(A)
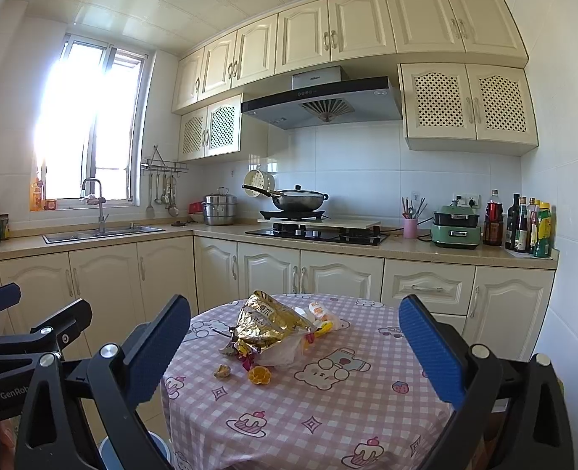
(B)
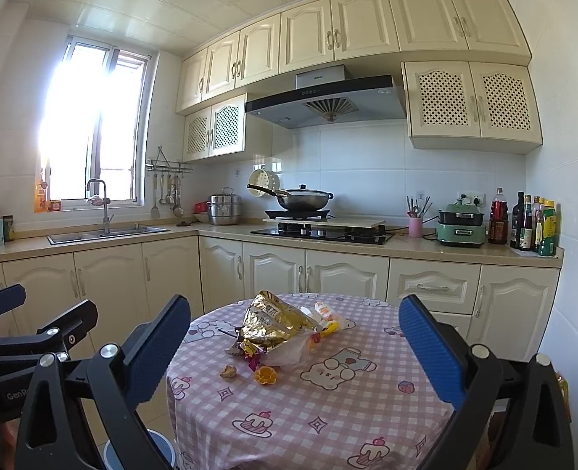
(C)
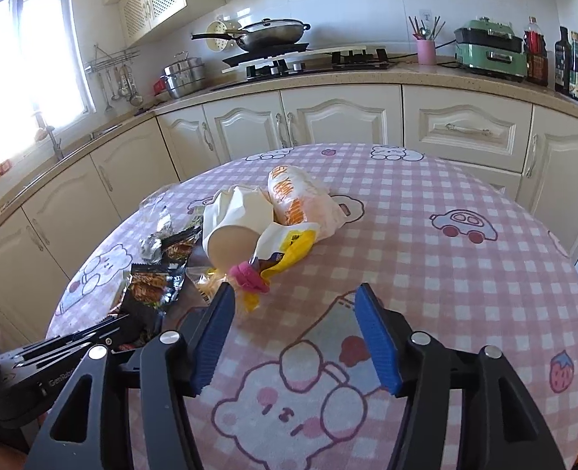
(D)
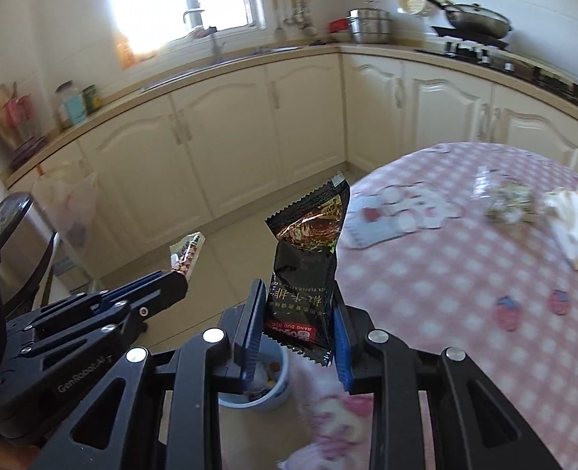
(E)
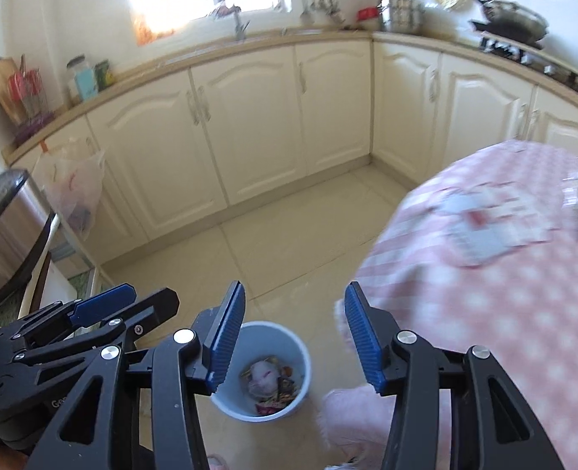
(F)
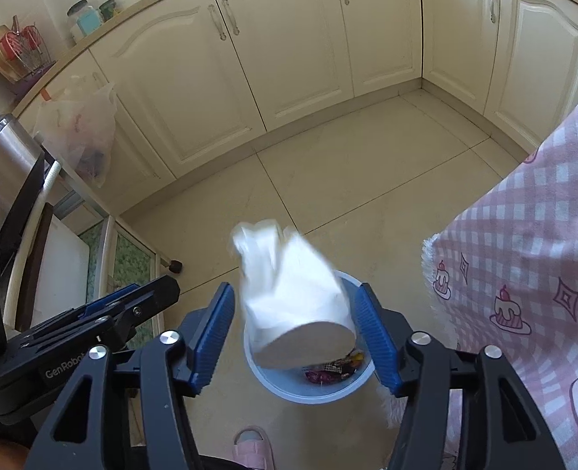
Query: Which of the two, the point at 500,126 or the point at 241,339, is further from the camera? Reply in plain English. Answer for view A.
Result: Comparing the point at 241,339 and the point at 500,126, the more distant object is the point at 500,126.
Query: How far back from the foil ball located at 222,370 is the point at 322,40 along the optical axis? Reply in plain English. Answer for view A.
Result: How much farther the point at 322,40 is than the foil ball located at 222,370 from the camera: 32.4 inches.
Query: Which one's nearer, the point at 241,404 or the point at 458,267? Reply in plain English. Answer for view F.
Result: From the camera's viewpoint, the closer of the point at 241,404 and the point at 458,267 is the point at 458,267.
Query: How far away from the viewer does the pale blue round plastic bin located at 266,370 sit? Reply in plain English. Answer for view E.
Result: The range from the camera to the pale blue round plastic bin located at 266,370 is 26.1 inches.
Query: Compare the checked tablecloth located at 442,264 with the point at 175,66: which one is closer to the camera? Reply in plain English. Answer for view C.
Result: Measured from the camera, the closer of the checked tablecloth located at 442,264 and the point at 175,66 is the checked tablecloth located at 442,264.
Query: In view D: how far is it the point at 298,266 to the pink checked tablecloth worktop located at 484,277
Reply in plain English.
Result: The real-world distance between the point at 298,266 and the pink checked tablecloth worktop located at 484,277 is approximately 6.2 inches.
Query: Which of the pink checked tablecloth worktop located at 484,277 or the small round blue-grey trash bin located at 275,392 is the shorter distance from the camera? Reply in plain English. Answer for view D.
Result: Of the pink checked tablecloth worktop located at 484,277 and the small round blue-grey trash bin located at 275,392, the one in front from the camera's view is the pink checked tablecloth worktop.
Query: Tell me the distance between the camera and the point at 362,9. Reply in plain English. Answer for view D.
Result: The point at 362,9 has a depth from the camera of 41.3 inches.
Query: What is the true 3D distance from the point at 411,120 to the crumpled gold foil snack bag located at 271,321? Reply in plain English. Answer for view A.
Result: The real-world distance between the point at 411,120 and the crumpled gold foil snack bag located at 271,321 is approximately 48.3 inches.
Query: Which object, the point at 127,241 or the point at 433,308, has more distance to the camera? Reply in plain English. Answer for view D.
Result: From the camera's viewpoint, the farther of the point at 127,241 and the point at 433,308 is the point at 127,241.
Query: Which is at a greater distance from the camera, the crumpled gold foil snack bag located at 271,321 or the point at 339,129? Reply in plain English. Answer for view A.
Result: Looking at the crumpled gold foil snack bag located at 271,321 and the point at 339,129, the one further back is the point at 339,129.
